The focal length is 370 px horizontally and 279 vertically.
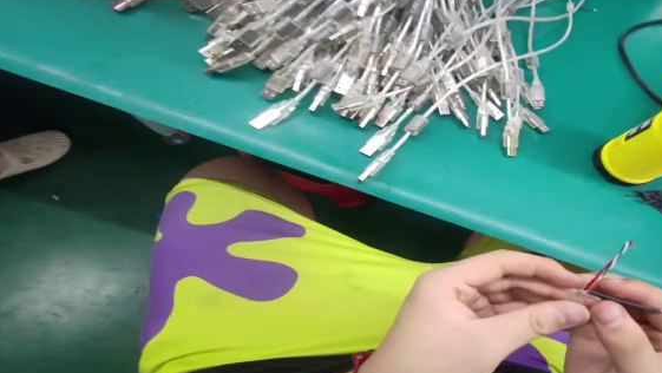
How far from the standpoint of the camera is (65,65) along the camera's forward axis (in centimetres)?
44.2

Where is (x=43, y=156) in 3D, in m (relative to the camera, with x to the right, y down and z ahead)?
(-0.660, -0.096, 1.243)

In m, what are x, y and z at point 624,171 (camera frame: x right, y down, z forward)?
(0.296, -0.022, 0.312)

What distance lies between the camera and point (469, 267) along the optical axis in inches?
7.51

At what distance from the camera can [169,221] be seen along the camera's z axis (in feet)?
1.656

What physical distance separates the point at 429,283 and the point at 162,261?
1.151ft

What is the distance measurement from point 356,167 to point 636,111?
36.7 centimetres

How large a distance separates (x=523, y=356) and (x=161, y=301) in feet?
1.196

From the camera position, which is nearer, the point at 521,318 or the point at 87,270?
the point at 521,318

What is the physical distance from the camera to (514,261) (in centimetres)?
18.3

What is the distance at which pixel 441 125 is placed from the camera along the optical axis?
385 mm

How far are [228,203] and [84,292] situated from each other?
87.1 cm

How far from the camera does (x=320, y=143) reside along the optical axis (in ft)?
1.267

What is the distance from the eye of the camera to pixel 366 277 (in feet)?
1.313

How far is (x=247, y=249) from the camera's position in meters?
0.441

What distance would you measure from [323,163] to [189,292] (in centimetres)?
21.0

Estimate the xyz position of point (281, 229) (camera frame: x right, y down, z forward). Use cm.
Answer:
(-4.9, 6.3, 45.8)

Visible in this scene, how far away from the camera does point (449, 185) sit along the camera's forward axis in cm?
35.8

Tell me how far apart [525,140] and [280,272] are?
317 millimetres
